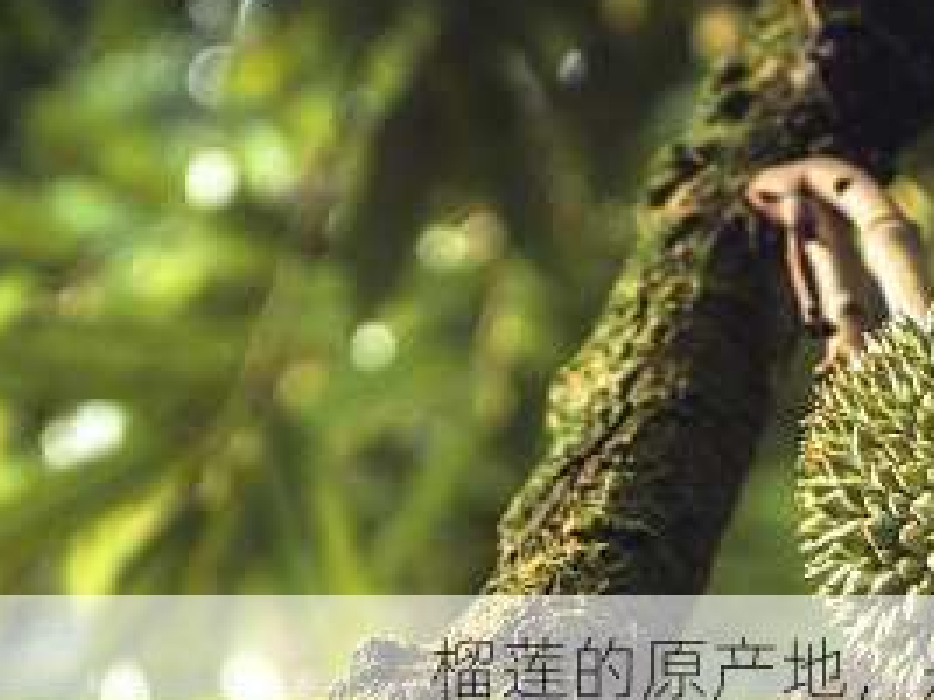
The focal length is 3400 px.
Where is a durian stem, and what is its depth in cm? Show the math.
Pixel: (844, 246)
Edge pixels: (788, 162), (893, 316)
Span in pixels = √((893 - 788)² + (316 - 162)²) = 186 px
True span ≈ 7.2 cm
Depth = focal length · true span / span in pixels = 3400 · 7.2 / 186 = 131.6 cm
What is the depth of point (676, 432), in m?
1.28
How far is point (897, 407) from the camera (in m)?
1.31
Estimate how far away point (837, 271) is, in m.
1.31
